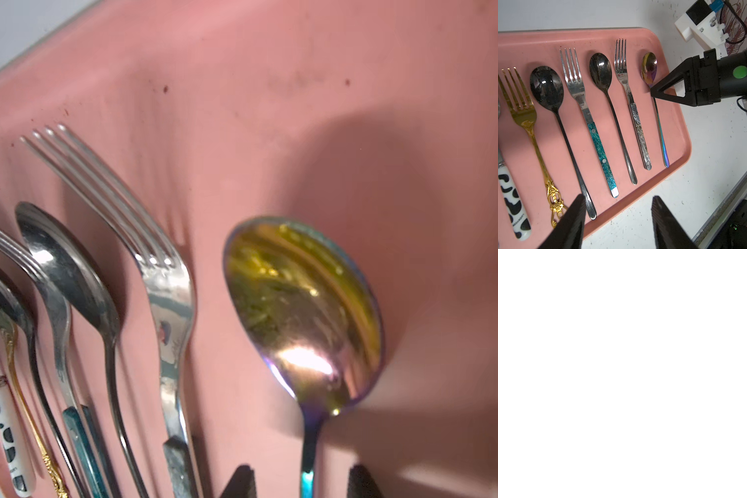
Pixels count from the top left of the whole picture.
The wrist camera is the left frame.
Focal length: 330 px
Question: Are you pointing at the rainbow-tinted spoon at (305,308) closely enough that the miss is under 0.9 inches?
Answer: No.

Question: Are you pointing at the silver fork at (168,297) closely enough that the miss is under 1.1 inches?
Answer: No.

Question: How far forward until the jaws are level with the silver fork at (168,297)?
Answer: About 1.5 inches.

